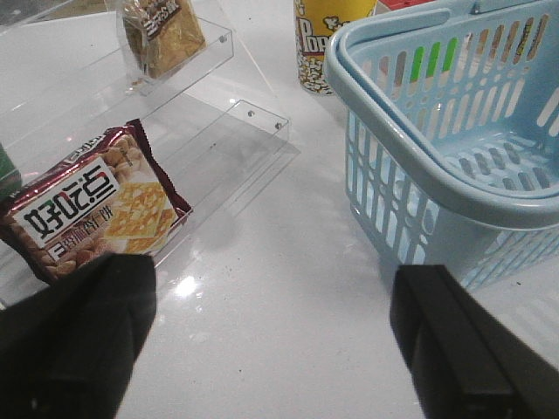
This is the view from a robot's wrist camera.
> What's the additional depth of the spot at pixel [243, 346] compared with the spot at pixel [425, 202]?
2.8 in.
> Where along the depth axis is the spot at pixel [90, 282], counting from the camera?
3.6 in.
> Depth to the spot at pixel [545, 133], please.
20.2 in.
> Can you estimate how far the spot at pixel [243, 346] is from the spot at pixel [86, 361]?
12.8 in.
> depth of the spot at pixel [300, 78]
24.8 in.
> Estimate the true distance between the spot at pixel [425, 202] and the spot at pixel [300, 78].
14.7 in.
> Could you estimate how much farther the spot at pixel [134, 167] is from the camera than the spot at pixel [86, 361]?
12.4 in.
